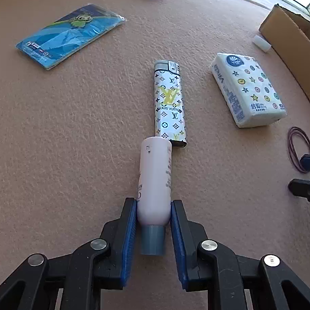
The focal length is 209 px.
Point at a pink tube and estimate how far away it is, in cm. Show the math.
Location: (154, 180)
Edges: (137, 195), (170, 196)
Size in the image = sqrt((170 - 137)^2 + (196 - 195)^2) = 33 px
Physical size: about 1.9 cm
Distance from the camera = focal length * physical size / size in the image = 209 * 1.9 / 33 = 12.0 cm
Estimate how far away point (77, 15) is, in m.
0.18
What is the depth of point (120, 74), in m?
0.17
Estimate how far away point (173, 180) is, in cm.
14.5
